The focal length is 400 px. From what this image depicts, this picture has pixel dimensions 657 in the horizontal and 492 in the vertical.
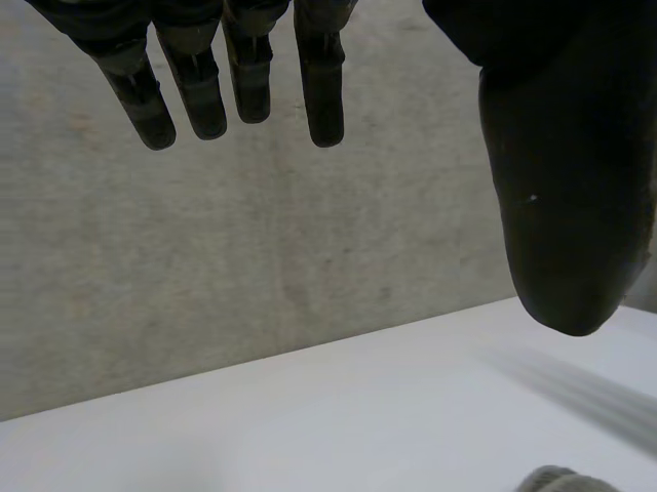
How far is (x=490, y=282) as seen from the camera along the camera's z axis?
0.887 meters

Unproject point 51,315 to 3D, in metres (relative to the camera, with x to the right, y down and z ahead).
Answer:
(-0.408, 0.097, 0.587)

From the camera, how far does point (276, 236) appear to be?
2.286 feet

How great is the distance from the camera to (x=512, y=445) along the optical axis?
426 millimetres

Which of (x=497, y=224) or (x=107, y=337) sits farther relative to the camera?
(x=497, y=224)

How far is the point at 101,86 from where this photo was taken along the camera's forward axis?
1.884ft

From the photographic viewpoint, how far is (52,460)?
0.469 meters

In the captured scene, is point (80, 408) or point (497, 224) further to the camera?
point (497, 224)

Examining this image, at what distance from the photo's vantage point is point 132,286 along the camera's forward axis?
2.042ft

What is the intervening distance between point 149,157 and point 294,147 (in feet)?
0.755

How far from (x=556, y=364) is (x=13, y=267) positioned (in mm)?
793

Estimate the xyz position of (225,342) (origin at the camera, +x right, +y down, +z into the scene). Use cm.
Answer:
(-17.8, 16.0, 68.7)

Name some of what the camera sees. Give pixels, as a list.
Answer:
- towel (554, 480)

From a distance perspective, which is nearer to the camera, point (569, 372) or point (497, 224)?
point (569, 372)

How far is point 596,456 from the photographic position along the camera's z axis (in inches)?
15.77

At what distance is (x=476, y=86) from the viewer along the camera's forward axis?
0.812 metres

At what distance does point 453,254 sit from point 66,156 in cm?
70.4

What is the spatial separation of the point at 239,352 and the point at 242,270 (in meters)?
0.145
